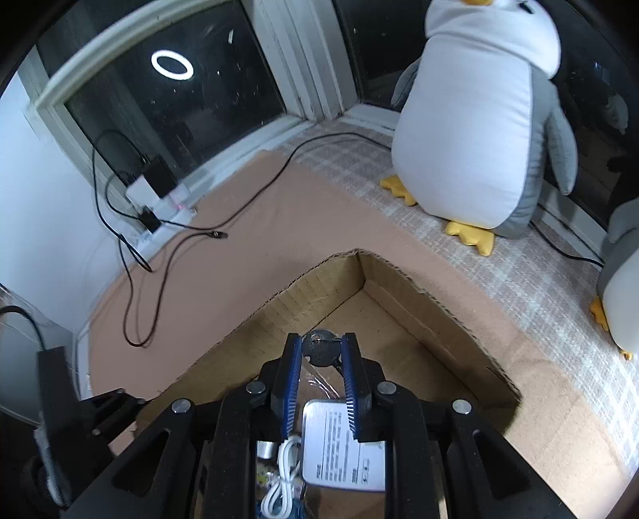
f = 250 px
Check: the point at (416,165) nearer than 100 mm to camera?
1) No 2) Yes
1
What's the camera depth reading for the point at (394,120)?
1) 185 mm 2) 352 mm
2
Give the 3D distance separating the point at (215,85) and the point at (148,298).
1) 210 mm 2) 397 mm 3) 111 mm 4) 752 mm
2
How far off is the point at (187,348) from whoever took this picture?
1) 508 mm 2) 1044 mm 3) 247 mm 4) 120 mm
3
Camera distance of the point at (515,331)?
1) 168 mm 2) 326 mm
1
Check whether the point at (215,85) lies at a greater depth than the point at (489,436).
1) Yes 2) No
1
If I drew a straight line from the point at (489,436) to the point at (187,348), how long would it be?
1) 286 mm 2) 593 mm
1
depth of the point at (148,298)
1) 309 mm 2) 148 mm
1
